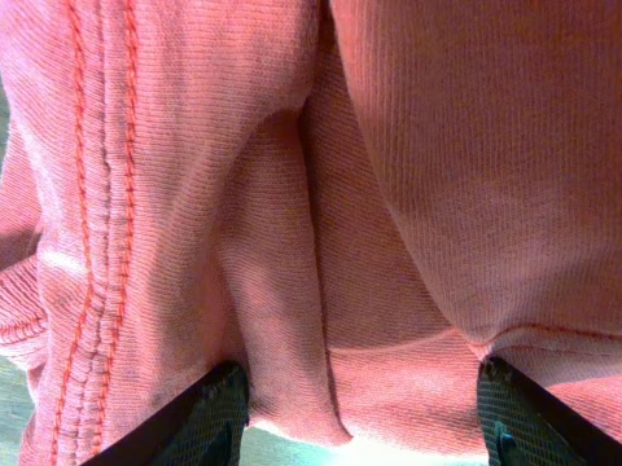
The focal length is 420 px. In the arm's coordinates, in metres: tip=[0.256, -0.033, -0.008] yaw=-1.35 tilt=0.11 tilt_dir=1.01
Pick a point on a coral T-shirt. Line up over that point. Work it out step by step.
Coral T-shirt: pixel (528, 170)
Going straight down, the gripper lands at: (359, 375)
Offset right in the picture ~ 0.029 m
Offset up in the picture ~ 0.050 m
Picture right, in the arm's axes = (cos(yaw), sin(yaw)) = (cos(-1.35), sin(-1.35)) = (0.219, -0.976)
Picture up, in the arm's axes = (-sin(yaw), cos(yaw)) = (0.976, 0.219)
Move = offset right * picture right + offset up * picture up = 0.029 * (0.219, -0.976) + 0.050 * (0.976, 0.219) = (0.055, -0.017) m
New position = tip + move = (0.256, -0.033) + (0.055, -0.017) = (0.311, -0.050) m
Distance to move = sqrt(0.055**2 + (-0.017)**2) = 0.058 m
Lined up before the move (within 0.02 m)? 0.058 >= 0.02, so no
